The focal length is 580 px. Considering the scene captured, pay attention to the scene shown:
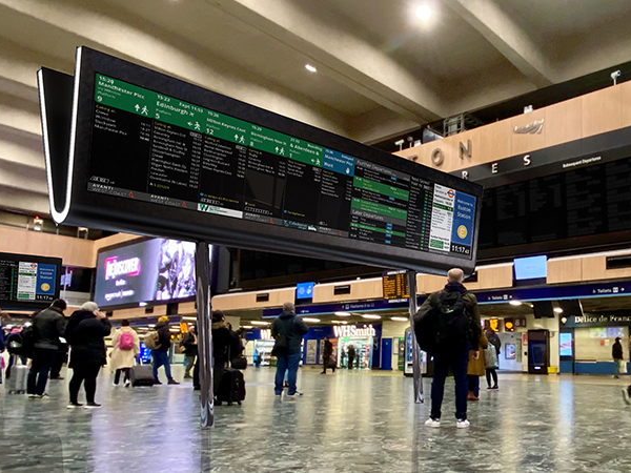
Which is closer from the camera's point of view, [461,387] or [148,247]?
[461,387]

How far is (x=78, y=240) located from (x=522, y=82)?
30.0 m

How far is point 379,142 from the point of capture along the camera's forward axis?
22.9 m

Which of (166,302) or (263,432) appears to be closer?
(263,432)

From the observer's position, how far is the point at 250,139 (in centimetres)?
427

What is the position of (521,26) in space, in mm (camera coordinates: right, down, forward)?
(5281, -5392, 15028)

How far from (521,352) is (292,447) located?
25.9m

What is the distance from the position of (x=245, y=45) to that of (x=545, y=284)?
10707mm

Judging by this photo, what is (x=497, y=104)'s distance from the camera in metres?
18.8

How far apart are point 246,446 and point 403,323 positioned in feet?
83.8

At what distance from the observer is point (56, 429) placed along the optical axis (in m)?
5.35

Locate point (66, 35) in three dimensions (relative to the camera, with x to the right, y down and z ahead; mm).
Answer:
(-6690, -5417, 15506)

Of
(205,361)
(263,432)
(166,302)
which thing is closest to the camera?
(205,361)

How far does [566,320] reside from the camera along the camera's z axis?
2627 centimetres

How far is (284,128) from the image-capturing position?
4.48 metres

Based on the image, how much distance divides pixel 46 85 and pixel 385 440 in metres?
3.64

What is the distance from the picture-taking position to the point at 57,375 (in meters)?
15.3

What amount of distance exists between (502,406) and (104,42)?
13.1 metres

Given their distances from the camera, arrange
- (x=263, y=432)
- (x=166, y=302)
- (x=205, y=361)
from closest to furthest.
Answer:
1. (x=205, y=361)
2. (x=263, y=432)
3. (x=166, y=302)

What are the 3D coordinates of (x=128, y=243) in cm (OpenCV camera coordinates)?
(-1086, 40, 3359)

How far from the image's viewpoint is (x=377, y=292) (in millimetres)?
20433

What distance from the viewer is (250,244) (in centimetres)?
430
